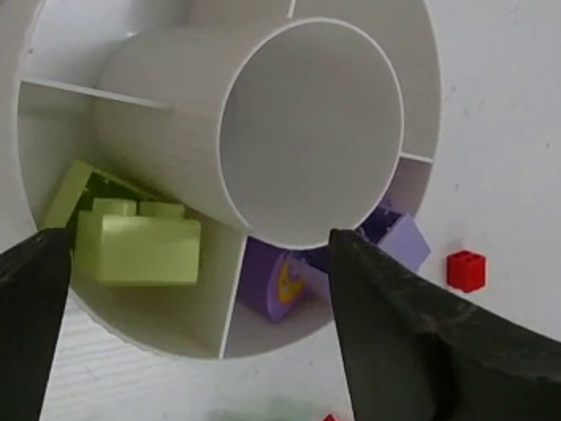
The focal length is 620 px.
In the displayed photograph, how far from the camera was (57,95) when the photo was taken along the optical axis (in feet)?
0.756

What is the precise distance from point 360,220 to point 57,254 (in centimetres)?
8.5

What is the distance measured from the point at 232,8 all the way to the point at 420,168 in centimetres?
8.8

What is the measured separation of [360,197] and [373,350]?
0.285 feet

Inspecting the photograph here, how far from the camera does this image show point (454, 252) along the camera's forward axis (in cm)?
39.3

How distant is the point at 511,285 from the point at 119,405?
0.901ft

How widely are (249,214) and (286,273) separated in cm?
3.9

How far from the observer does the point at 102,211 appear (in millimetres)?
179

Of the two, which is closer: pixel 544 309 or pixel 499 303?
pixel 499 303

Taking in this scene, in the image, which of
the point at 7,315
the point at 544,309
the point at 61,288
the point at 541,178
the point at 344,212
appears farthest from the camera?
the point at 544,309

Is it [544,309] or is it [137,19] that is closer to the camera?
[137,19]

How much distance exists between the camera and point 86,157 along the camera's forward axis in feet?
0.786

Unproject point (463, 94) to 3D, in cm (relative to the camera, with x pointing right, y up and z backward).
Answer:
(10.6, 6.8, -36.8)

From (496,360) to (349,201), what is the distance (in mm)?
114

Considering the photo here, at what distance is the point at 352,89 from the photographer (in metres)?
0.187

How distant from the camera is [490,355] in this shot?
7.6 cm

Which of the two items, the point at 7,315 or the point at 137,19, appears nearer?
the point at 7,315

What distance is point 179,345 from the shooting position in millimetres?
190

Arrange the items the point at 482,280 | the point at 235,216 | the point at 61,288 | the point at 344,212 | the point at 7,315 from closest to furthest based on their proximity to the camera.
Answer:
the point at 7,315 < the point at 61,288 < the point at 235,216 < the point at 344,212 < the point at 482,280

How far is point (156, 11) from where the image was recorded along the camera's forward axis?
0.800 ft

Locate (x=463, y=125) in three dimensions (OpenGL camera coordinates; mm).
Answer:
(107, 50, -374)

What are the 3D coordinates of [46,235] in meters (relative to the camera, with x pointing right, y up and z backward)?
(-0.052, -0.005, -0.134)

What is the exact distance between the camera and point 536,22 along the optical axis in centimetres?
39.2
